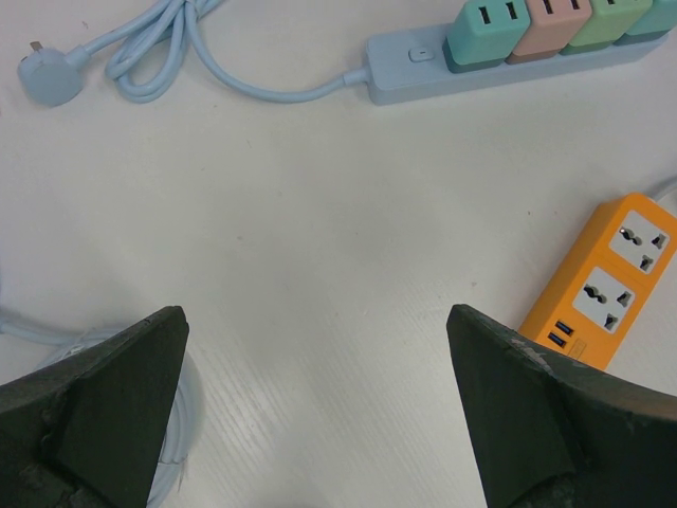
- How far is point (x=89, y=77) from point (x=160, y=261) (inches)? A rough figure will do. Digits only.
= 6
- How far does point (x=89, y=77) lie from the point of view of this shot (inches)? A rough figure will do. Digits only.
= 13
- Does point (x=666, y=137) fall at a range of less than 8 inches from the camera?
= Nope.
